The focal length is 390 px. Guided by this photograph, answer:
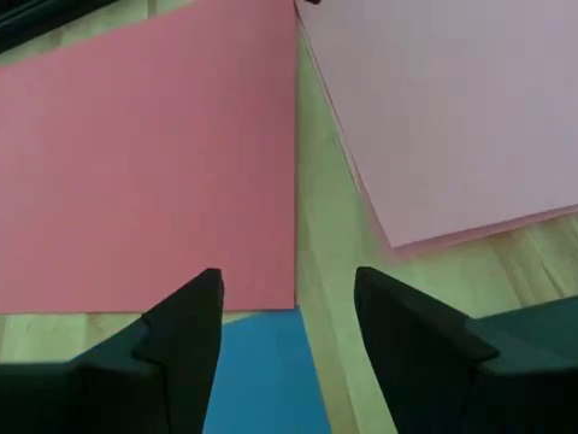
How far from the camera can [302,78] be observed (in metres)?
0.243

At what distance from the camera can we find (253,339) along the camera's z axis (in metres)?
0.181

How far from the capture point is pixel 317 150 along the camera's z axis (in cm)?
21.8

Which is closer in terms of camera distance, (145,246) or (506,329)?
(506,329)

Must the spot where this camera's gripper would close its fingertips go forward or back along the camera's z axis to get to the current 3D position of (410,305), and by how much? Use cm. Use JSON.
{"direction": "back", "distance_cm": 2.7}

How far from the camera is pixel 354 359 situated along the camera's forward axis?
0.167m

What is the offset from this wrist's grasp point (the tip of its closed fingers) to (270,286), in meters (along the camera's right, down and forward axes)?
(-0.011, 0.014, 0.079)

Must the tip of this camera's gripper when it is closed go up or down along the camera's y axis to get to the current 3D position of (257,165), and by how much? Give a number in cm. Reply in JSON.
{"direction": "up", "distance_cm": 4.9}

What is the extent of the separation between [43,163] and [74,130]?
32 millimetres

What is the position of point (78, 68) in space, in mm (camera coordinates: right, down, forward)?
(-174, -123, 308)

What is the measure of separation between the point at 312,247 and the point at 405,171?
0.194 feet

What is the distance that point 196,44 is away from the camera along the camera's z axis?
282 millimetres

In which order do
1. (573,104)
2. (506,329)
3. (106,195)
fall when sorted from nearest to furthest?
(506,329) → (573,104) → (106,195)

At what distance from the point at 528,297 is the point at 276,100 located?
16.5 centimetres

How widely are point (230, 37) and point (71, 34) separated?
0.166 meters

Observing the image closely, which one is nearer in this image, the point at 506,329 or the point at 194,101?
the point at 506,329

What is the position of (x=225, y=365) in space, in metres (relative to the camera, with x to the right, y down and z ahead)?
(-0.030, 0.069, 0.179)

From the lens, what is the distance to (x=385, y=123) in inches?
8.37

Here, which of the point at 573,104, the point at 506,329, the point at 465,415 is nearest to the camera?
the point at 465,415

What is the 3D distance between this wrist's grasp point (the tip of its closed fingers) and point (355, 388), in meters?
0.077

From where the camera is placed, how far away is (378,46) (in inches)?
9.32

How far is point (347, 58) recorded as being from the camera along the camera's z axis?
0.785 feet

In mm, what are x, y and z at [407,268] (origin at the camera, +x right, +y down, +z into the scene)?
(52, 23, 178)

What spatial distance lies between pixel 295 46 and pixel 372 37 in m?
0.049

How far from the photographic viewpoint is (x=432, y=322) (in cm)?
7.4

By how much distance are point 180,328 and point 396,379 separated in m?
0.048

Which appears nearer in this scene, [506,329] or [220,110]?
[506,329]
